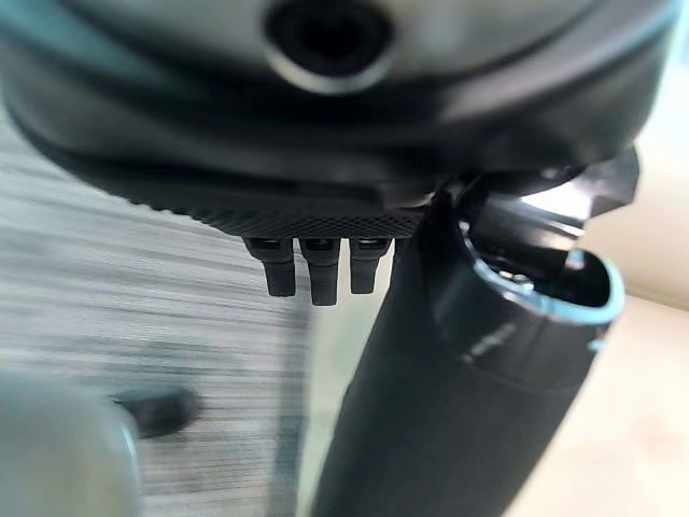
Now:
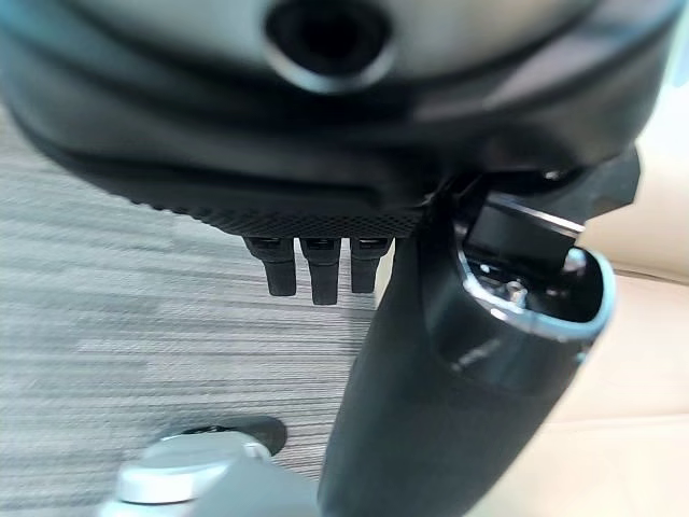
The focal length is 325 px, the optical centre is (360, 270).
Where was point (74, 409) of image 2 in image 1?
out of view
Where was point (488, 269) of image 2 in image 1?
moved
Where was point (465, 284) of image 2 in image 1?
moved
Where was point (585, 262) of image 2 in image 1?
on the gripper
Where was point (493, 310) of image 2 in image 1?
moved
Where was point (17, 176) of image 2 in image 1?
out of view
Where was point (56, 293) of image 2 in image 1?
out of view
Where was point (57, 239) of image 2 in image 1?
out of view
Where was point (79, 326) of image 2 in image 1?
out of view
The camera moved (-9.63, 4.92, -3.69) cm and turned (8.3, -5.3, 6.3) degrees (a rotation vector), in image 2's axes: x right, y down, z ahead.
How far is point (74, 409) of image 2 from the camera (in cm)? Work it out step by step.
Match in image 1: out of view, so can't triangulate
Depth ≈ 47.7 cm
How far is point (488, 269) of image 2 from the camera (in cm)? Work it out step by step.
Match in image 1: it moved, so can't triangulate
Depth ≈ 6.8 cm
